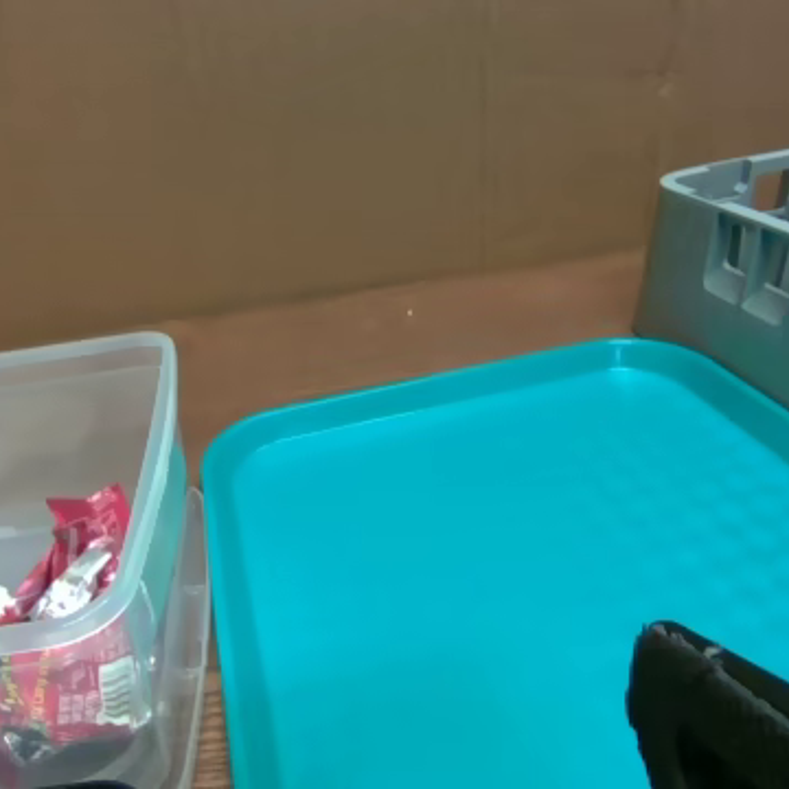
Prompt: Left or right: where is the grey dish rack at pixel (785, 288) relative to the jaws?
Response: Right.

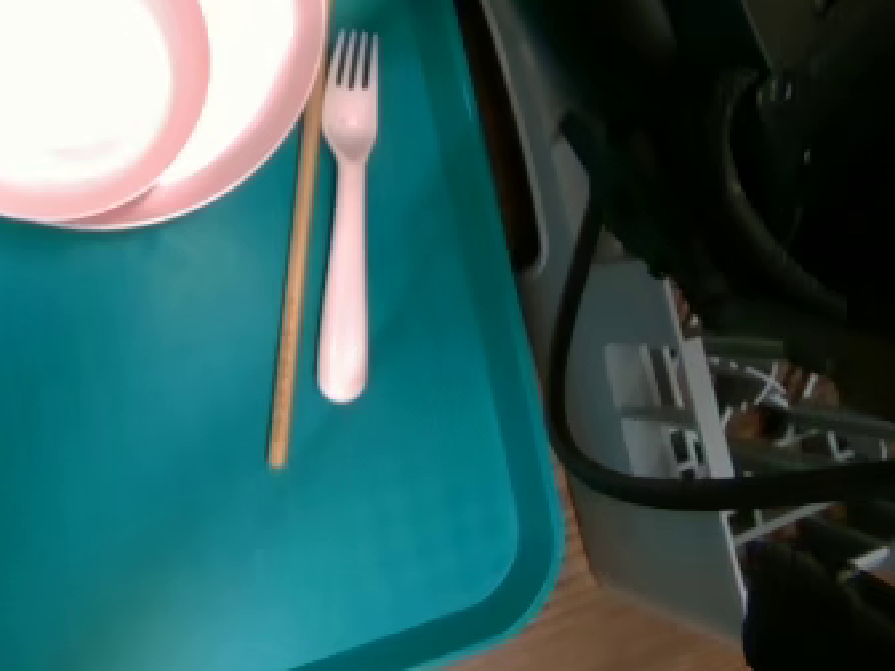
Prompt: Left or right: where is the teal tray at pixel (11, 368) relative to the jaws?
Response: Left.

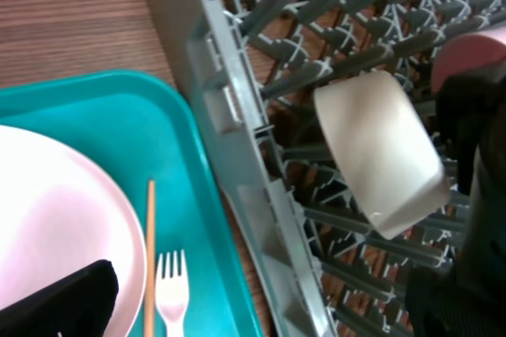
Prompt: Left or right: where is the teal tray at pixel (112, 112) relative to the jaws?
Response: Left.

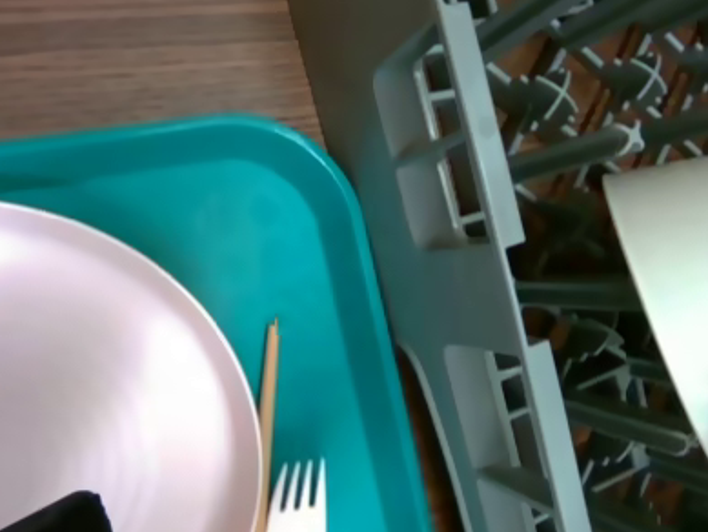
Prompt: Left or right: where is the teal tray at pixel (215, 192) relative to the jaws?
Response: Left.

